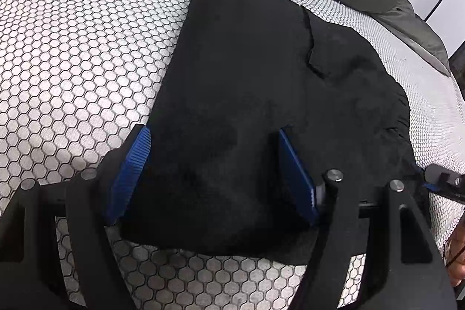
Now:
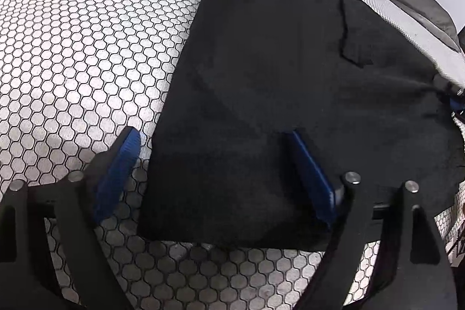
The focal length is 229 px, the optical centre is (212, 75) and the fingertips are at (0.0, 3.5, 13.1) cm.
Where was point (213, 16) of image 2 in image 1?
[197, 34]
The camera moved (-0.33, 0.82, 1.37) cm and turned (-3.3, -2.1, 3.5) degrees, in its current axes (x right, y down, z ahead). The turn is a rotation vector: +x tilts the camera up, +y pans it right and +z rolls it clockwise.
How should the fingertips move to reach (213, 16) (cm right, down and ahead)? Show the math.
In image 1: (197, 34)
Lens distortion: too large to triangulate
Estimated depth ≈ 17.2 cm
Right of the camera = (x − centre x) × depth / focal length = (213 − 212) × 17.2 / 229 = 0.1 cm
Down from the camera = (y − centre y) × depth / focal length = (16 − 75) × 17.2 / 229 = -4.4 cm
Offset = (right, down, depth) − fingertips = (0.1, -4.4, 17.2) − (0.0, 3.5, 13.1) = (0.1, -7.9, 4.1) cm
If I closed now, would that point be between the fingertips? no
